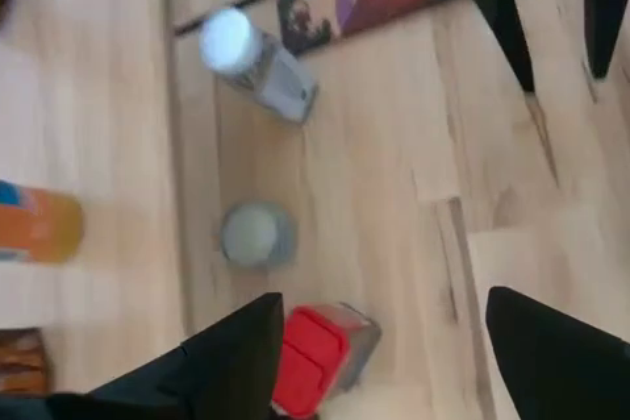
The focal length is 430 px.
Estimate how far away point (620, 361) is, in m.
0.07
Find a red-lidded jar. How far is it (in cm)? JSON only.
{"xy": [313, 361], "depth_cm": 27.2}
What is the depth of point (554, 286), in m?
0.30
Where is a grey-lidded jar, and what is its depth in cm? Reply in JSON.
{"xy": [254, 235], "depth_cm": 35.3}
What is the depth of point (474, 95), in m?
0.34
